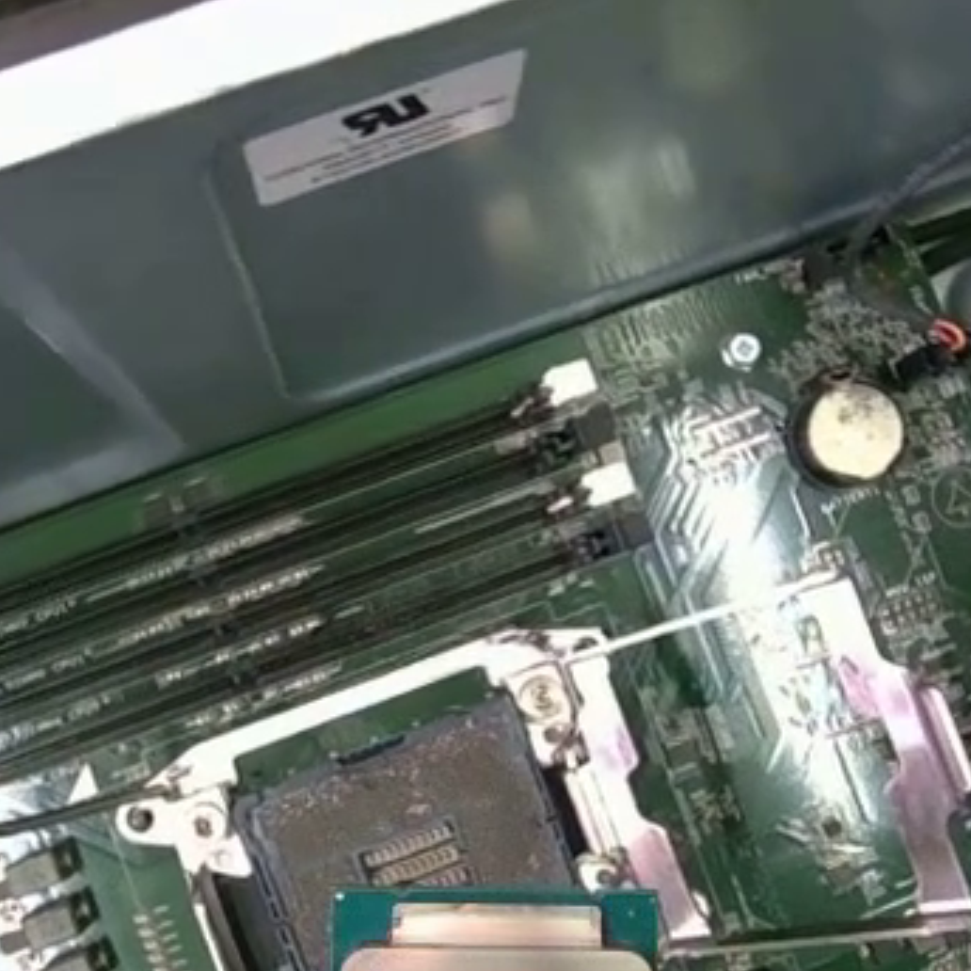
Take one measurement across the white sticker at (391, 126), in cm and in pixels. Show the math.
Physical span ≈ 3.0 cm
Endpoints: (253, 174), (520, 83)
Apparent span = √((520 - 253)² + (174 - 83)²) = 282 px
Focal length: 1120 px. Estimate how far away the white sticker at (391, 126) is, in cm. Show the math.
Distance from the camera = focal length · physical span / apparent span = 1120 · 3.0 / 282 = 11.9 cm
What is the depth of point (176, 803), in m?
0.22
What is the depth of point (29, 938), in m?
0.21
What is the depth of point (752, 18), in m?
0.12
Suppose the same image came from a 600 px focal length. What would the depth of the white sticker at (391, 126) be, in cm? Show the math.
Distance from the camera = focal length · physical span / apparent span = 600 · 3.0 / 282 = 6.4 cm
